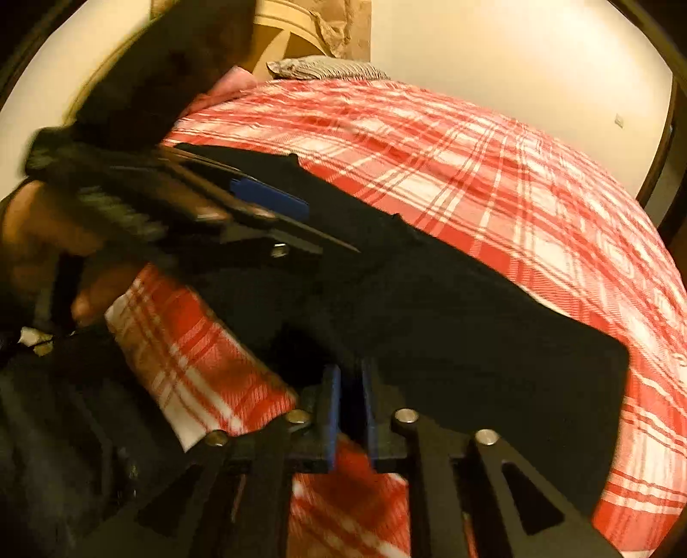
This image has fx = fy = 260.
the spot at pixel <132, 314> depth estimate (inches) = 7
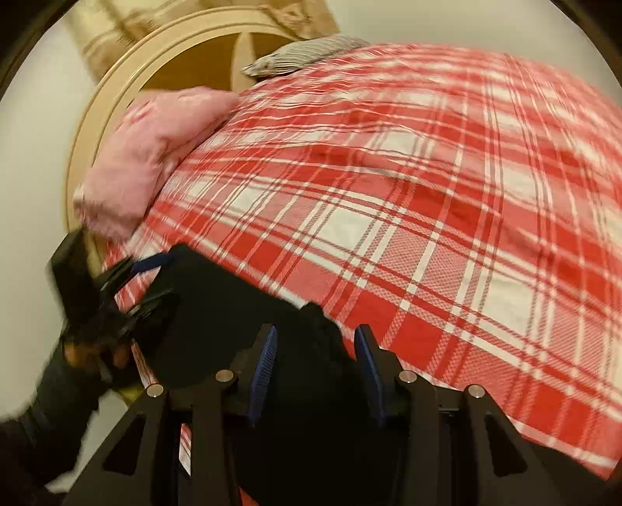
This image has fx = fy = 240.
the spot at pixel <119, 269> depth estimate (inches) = 9
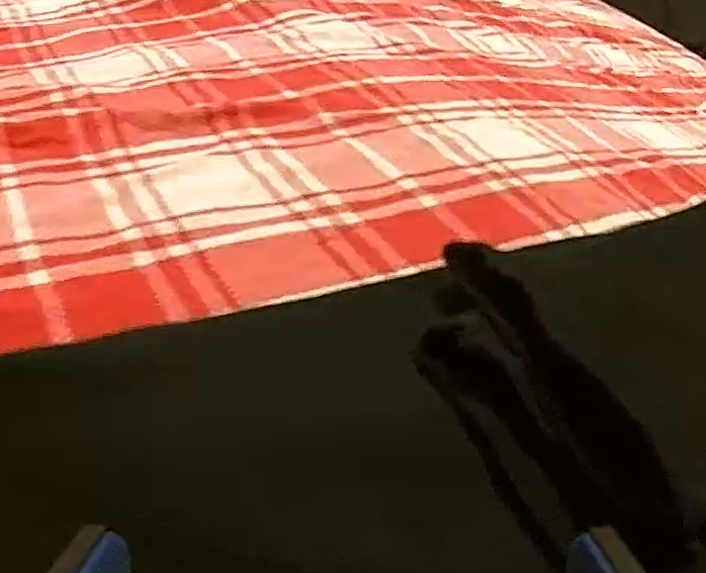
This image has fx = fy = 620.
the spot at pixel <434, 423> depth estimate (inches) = 7
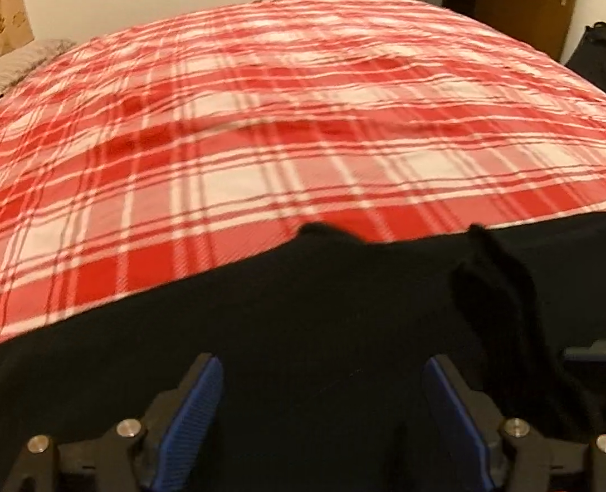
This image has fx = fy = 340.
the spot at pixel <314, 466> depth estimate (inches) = 5
